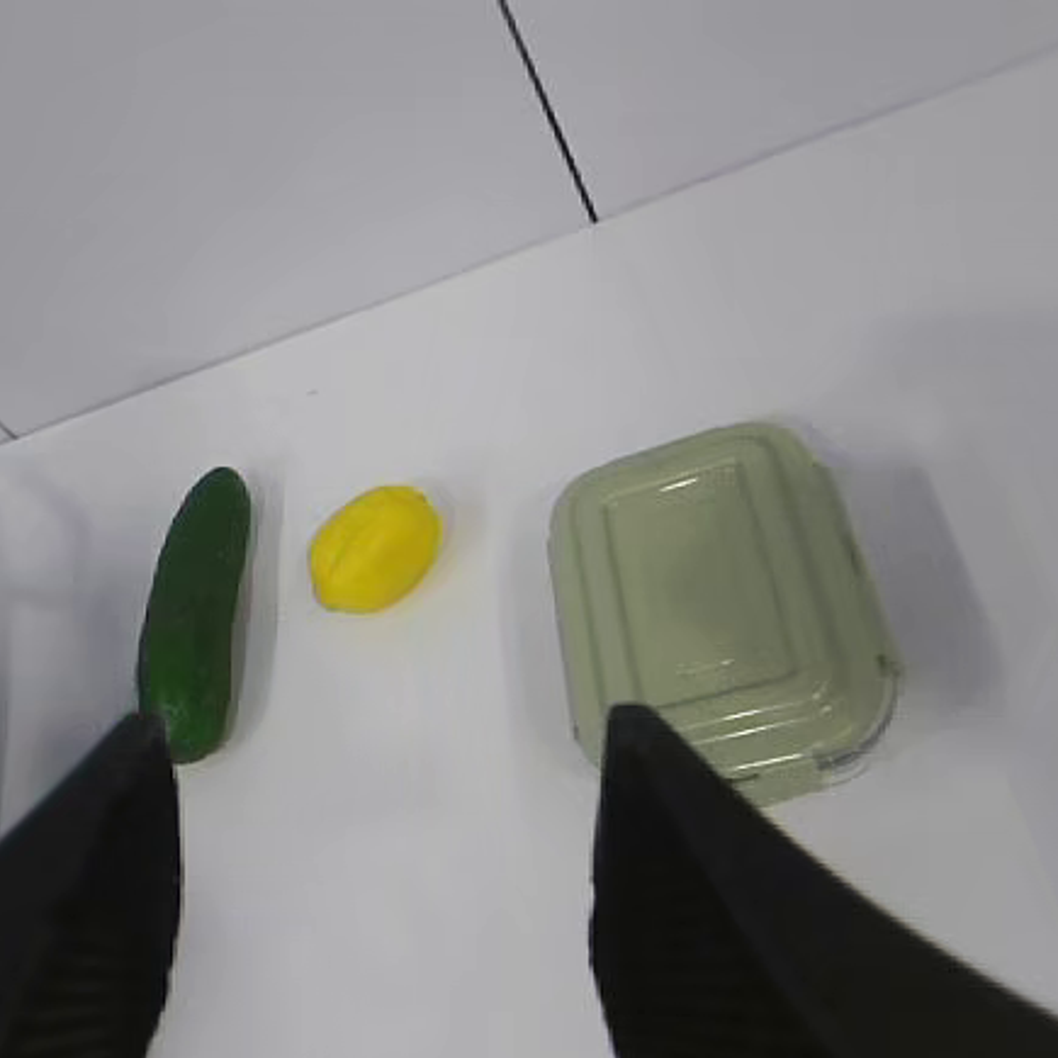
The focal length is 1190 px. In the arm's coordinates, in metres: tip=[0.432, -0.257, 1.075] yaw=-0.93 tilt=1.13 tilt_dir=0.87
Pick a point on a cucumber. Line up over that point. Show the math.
Cucumber: at (195, 611)
Spot straight below the gripper: below the image
Offset right in the image ~ -0.218 m
Offset up in the image ~ 0.254 m
Image right, in the arm's axes = (cos(yaw), sin(yaw)) = (cos(-0.93), sin(-0.93)) = (0.598, -0.802)
Image up, in the arm's axes = (-sin(yaw), cos(yaw)) = (0.802, 0.598)
Move = offset right * image right + offset up * image up = -0.218 * (0.598, -0.802) + 0.254 * (0.802, 0.598) = (0.073, 0.327) m
Goal = tip + move = (0.432, -0.257) + (0.073, 0.327) = (0.505, 0.070) m
Length of the move = sqrt(0.073**2 + 0.327**2) = 0.335 m
Lined up before moving (within 0.02 m)? 0.335 >= 0.02, so no
